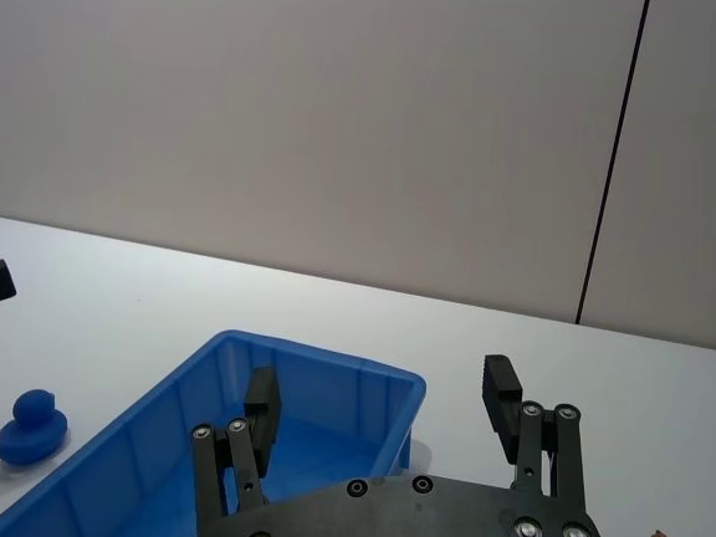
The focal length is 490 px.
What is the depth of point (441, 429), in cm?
41.1
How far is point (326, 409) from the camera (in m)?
0.395
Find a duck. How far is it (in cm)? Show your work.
Pixel: (29, 426)
Opposite edges: (12, 419), (59, 446)
Size in pixels = √((59 − 12)² + (446 − 419)²) = 54 px
Actual size ≈ 4.1 cm
Distance from the camera = focal length × actual size ÷ size in pixels = 490 × 4.1 ÷ 54 = 37.2 cm
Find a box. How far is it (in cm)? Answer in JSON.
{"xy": [159, 438], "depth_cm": 34.2}
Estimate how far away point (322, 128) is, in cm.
58.6
